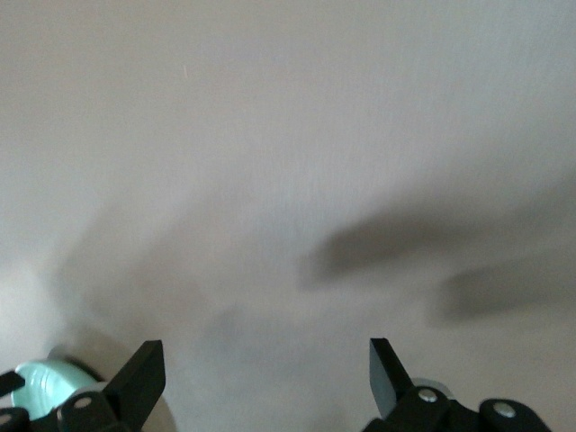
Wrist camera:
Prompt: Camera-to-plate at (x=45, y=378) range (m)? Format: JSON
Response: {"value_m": 0.343}

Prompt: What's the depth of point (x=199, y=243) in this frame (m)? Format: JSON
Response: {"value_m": 0.224}

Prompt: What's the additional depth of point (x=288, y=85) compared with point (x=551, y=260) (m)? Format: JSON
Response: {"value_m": 0.031}

